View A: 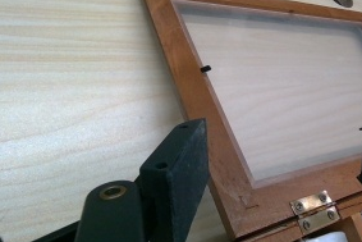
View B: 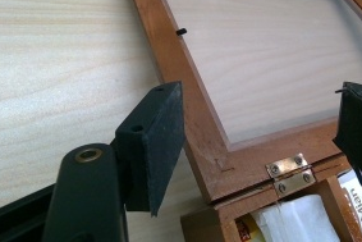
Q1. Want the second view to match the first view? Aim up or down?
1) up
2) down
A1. 1

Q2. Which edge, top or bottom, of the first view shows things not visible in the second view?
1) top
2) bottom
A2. 1

